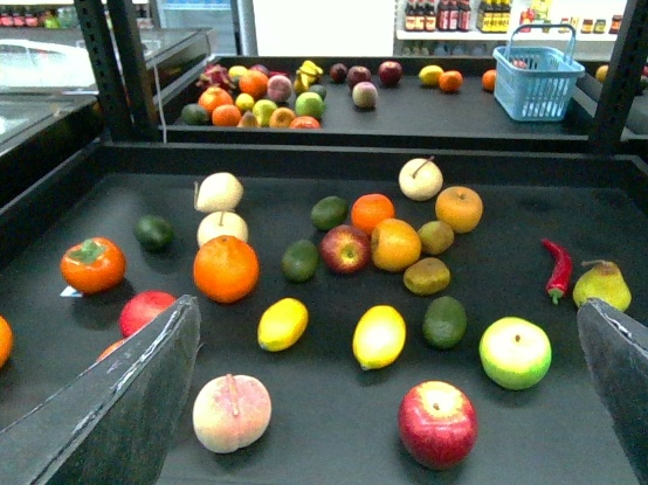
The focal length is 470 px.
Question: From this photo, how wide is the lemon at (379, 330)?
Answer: about 67mm

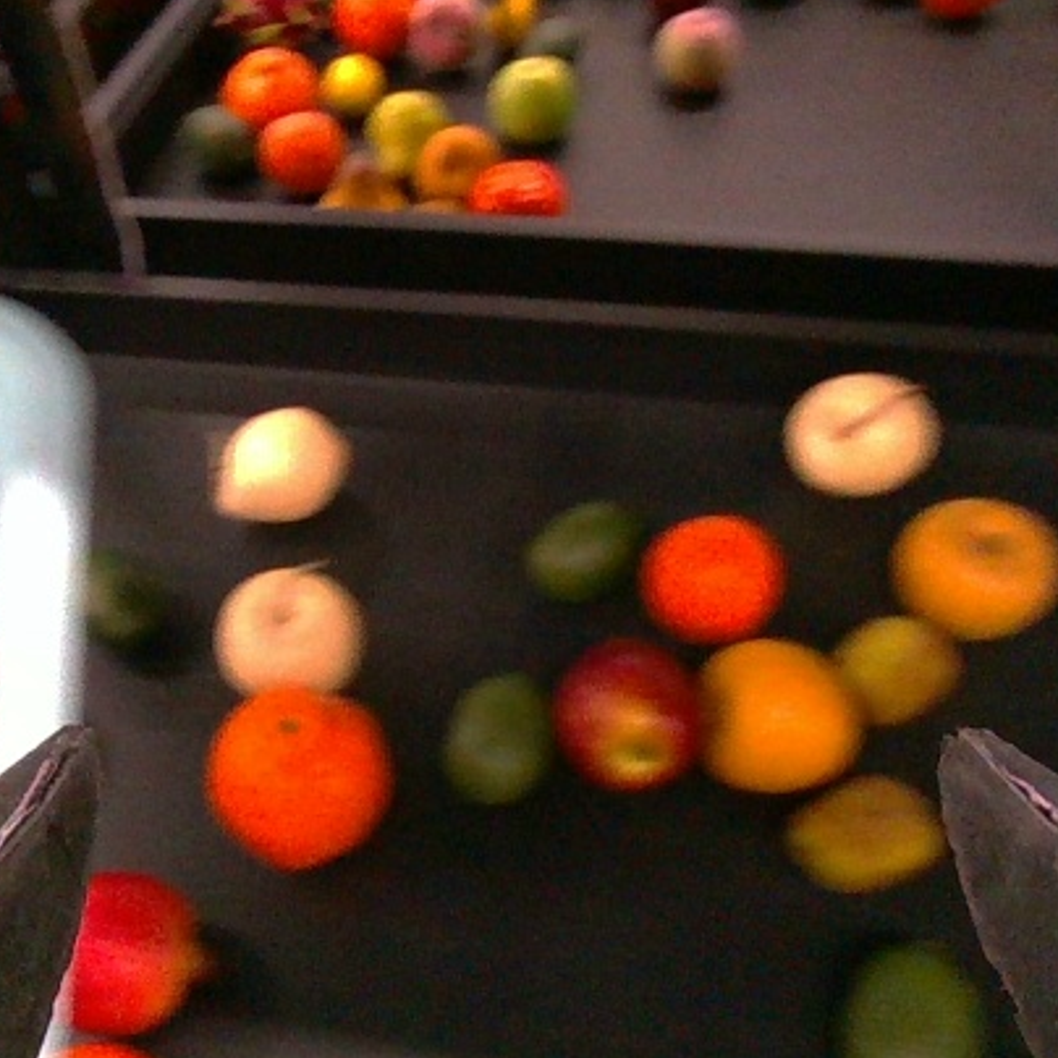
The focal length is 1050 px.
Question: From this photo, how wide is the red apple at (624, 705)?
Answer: about 83mm

